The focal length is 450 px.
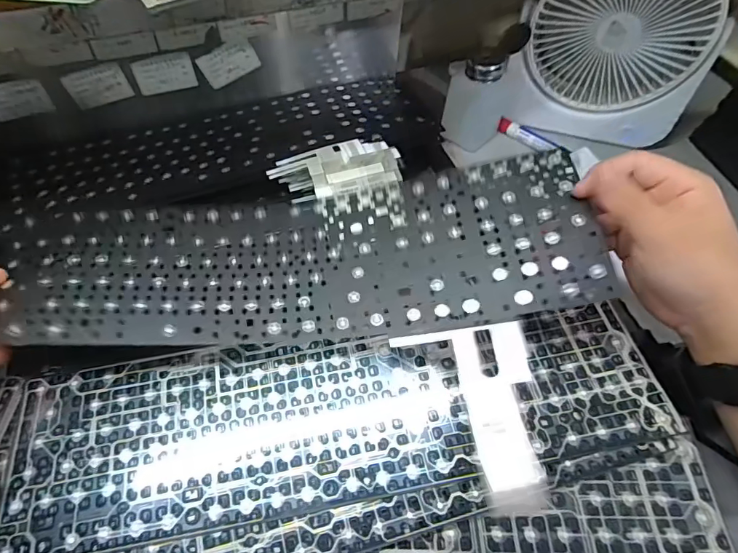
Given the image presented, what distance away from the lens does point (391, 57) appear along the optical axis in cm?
53.8

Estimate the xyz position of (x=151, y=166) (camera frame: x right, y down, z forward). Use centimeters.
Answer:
(-23.0, -11.5, 45.3)

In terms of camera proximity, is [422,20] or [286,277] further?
[422,20]

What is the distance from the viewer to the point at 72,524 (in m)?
0.26

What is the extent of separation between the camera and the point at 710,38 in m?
0.45

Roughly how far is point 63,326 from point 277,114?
0.32 m

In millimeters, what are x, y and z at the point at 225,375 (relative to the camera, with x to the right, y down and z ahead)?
(-103, 71, 313)

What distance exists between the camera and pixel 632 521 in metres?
0.28

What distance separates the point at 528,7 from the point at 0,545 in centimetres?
63.6

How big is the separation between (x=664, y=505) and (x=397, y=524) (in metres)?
0.16

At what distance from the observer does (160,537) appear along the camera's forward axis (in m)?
0.26

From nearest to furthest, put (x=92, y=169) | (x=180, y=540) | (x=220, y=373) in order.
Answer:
(x=180, y=540) → (x=220, y=373) → (x=92, y=169)

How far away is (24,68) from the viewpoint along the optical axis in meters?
0.42

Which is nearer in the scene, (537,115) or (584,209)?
(584,209)

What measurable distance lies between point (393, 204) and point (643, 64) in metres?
0.34

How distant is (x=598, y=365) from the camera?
1.048ft

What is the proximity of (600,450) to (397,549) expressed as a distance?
139mm

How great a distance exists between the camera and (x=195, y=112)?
0.52 meters

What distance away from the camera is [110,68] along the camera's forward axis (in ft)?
1.45

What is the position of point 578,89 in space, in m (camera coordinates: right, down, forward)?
(0.232, -0.211, 0.526)

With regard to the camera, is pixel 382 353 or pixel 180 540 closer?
pixel 180 540

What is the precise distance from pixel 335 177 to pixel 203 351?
0.662 feet

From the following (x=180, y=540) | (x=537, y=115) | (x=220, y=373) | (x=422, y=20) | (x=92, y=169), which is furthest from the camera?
(x=422, y=20)
